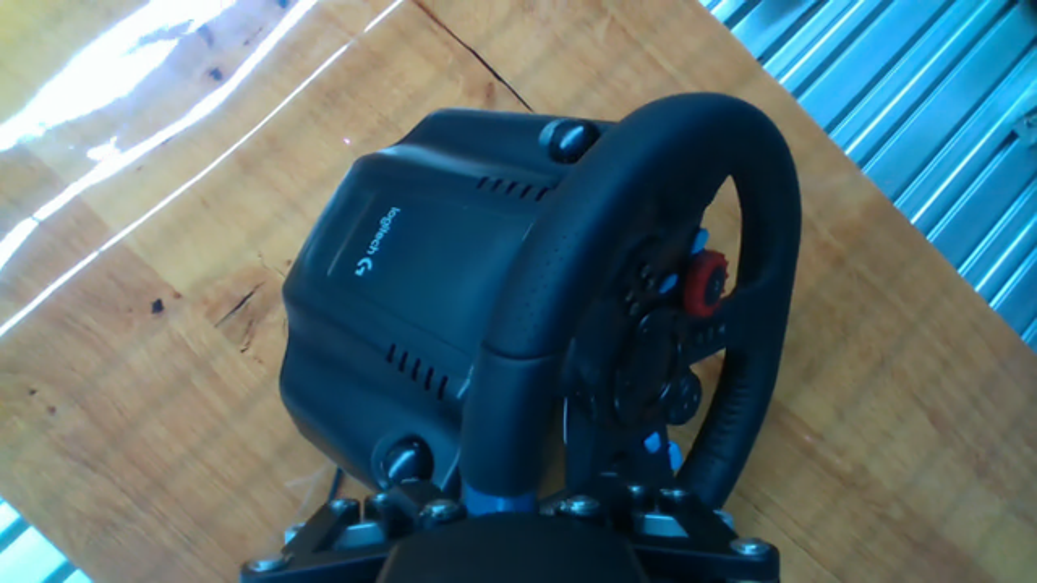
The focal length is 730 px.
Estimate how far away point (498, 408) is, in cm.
26.7
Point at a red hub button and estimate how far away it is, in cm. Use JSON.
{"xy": [702, 285], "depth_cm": 37.7}
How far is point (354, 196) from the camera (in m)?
0.45
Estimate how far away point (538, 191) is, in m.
0.39
